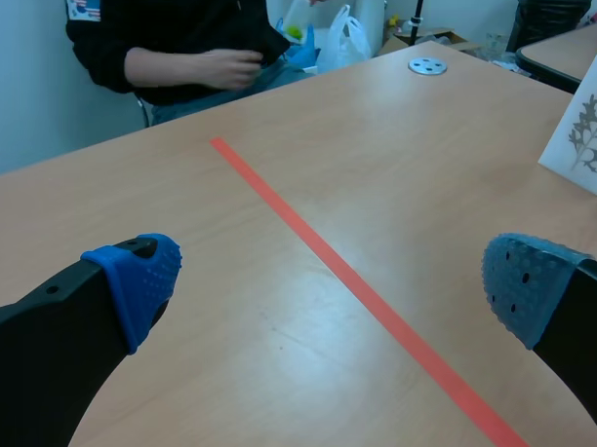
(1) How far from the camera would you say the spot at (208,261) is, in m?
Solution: 0.426 metres
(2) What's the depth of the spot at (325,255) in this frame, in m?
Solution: 0.427 metres
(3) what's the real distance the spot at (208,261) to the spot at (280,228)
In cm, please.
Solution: 9.3 centimetres
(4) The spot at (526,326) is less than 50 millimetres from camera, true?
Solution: No
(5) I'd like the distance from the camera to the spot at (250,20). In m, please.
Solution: 0.963 metres
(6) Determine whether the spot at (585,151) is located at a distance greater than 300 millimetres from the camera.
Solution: Yes
